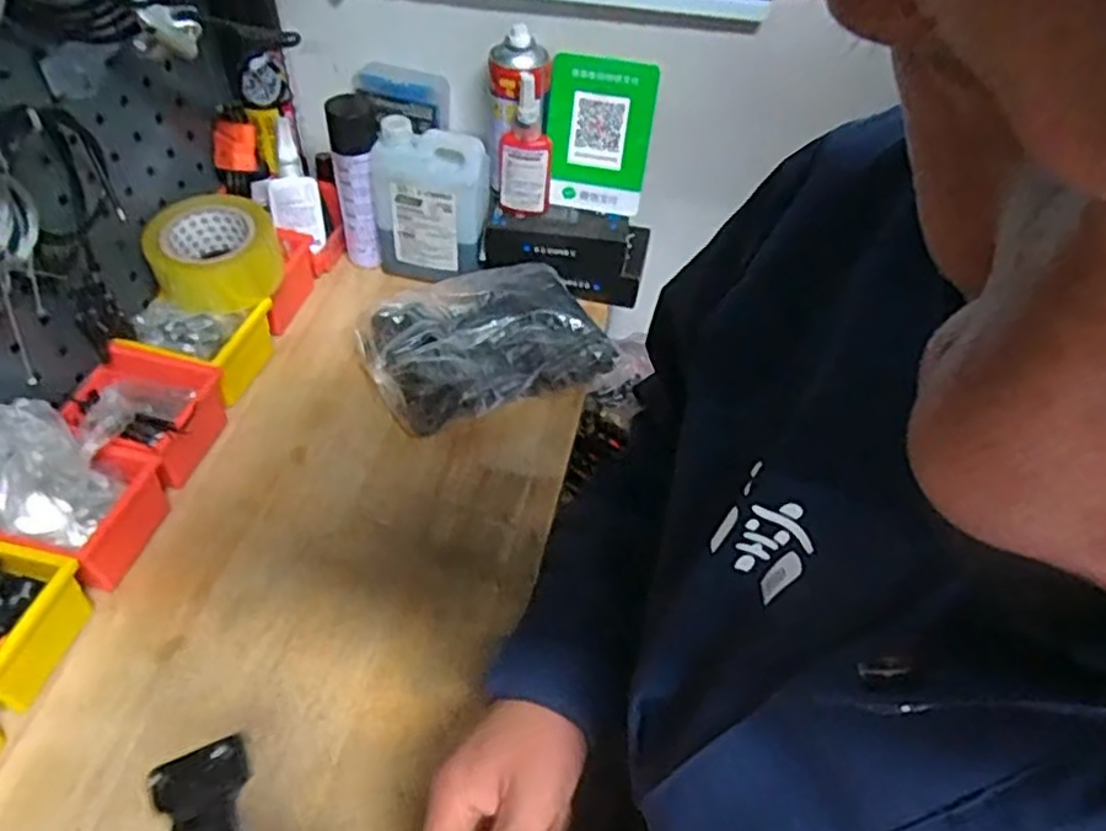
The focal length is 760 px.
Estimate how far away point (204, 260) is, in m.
0.754
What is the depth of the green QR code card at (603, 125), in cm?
83.6
